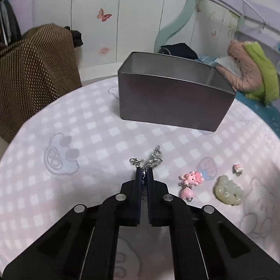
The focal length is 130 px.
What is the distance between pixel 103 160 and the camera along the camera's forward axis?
0.452 ft

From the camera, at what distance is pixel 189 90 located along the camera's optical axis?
0.420 feet

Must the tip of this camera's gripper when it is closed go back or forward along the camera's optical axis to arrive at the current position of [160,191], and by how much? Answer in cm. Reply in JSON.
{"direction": "back", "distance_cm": 4.4}

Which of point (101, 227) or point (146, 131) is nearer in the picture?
point (101, 227)

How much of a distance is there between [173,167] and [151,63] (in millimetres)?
164

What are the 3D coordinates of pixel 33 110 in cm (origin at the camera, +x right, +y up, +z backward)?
(-43.4, 11.8, -39.8)

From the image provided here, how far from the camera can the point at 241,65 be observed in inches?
31.62

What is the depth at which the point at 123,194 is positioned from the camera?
0.084m

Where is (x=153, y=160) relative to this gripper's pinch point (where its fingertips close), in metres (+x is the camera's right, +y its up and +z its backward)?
(0.011, 0.012, -0.009)

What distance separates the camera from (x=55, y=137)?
0.152 m

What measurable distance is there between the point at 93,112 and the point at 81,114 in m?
0.020

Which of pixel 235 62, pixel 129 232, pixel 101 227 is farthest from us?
pixel 235 62

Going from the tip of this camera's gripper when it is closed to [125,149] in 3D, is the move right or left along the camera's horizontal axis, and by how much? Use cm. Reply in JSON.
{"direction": "left", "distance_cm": 2.0}

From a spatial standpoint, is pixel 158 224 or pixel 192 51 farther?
pixel 192 51

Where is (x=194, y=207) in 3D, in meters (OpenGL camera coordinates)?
(0.034, -0.043, -0.071)

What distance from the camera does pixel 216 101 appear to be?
0.133 metres

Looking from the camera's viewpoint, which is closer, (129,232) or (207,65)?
(129,232)

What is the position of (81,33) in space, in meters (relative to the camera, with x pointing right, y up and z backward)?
(-0.501, 0.884, -0.754)

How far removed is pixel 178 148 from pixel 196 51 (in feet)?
5.114

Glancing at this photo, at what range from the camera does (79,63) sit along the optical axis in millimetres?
968

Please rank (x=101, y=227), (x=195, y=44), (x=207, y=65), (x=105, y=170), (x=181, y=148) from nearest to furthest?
(x=101, y=227) < (x=105, y=170) < (x=181, y=148) < (x=207, y=65) < (x=195, y=44)

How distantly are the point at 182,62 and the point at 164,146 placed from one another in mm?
141

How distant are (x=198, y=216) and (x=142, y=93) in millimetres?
129

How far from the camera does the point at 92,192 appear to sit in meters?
0.115

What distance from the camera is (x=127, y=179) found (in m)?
0.127

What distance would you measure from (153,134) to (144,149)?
0.026 m

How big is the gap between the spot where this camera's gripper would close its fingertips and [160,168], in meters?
0.019
